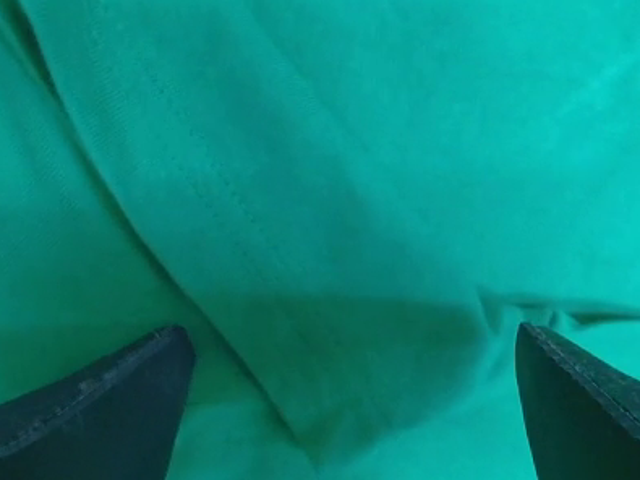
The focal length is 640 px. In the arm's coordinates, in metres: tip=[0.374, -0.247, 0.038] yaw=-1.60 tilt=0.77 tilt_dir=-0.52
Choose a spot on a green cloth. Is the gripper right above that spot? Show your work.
Green cloth: pixel (336, 122)
Going straight down, the gripper lands at: (323, 315)
Offset right in the image ~ 0.004 m
Offset up in the image ~ 0.049 m
Image right, in the arm's axes = (cos(yaw), sin(yaw)) = (cos(-1.60), sin(-1.60)) = (-0.029, -1.000)
Image up, in the arm's axes = (-sin(yaw), cos(yaw)) = (1.000, -0.029)
Move = offset right * image right + offset up * image up = 0.004 * (-0.029, -1.000) + 0.049 * (1.000, -0.029) = (0.049, -0.005) m
Target = tip + move = (0.374, -0.247) + (0.049, -0.005) = (0.423, -0.252) m
Distance to move = sqrt(0.049**2 + (-0.005)**2) = 0.049 m
Lined up (within 0.02 m)? 0.049 >= 0.02, so no
